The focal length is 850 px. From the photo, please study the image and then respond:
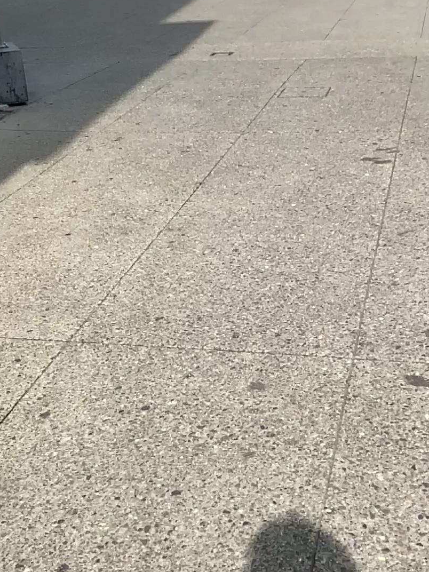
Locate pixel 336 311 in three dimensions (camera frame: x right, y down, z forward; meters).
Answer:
(0.50, 0.11, 3.48)

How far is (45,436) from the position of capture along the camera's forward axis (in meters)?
2.75

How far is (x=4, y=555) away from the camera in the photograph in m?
2.22

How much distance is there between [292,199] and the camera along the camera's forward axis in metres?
4.82

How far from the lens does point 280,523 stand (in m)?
2.28

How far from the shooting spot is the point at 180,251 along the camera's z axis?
13.8 feet

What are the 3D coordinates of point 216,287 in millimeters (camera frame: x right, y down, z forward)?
(11, 9, 3795)

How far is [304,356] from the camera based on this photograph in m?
3.15

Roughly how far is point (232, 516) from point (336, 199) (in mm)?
2752

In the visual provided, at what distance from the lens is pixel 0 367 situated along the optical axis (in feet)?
10.5

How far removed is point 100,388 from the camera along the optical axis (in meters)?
3.02

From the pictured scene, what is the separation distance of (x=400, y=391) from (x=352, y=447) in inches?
14.7

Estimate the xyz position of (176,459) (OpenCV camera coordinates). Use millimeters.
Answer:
(-116, 534, 2586)

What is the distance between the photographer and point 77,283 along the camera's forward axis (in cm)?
392
